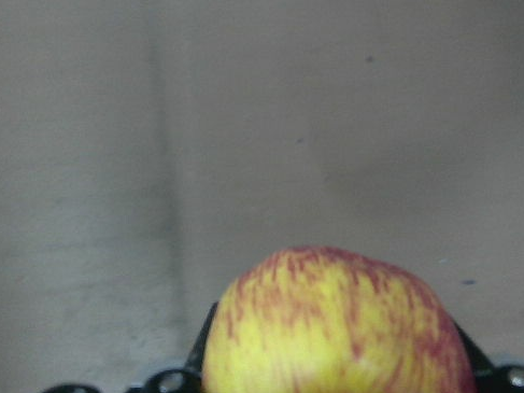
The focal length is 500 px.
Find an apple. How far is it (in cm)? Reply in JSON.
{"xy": [323, 324], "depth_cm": 10.9}
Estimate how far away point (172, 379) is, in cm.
11.2
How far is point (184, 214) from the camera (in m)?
0.230
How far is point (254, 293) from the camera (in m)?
0.121
